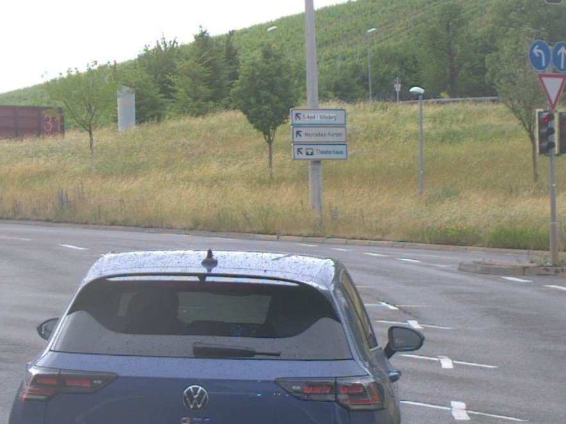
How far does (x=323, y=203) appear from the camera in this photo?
225 feet

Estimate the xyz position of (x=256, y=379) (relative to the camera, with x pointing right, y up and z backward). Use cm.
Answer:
(-11, -68, -894)

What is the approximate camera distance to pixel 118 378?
8.99 m

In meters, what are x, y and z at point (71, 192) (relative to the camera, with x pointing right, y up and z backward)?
(-7.55, 0.69, -78.40)

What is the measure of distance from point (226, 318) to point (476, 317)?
2144cm

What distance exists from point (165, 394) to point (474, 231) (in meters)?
48.5

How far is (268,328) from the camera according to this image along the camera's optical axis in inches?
359

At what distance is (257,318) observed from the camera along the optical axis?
902cm

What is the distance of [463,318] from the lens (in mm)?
29983

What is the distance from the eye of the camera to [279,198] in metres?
71.7

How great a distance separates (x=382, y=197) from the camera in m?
67.5

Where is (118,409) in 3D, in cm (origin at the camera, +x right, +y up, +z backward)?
(-67, -80, -896)

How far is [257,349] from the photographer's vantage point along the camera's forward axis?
29.5 feet

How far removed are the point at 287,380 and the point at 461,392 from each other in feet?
36.4

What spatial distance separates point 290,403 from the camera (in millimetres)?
8915
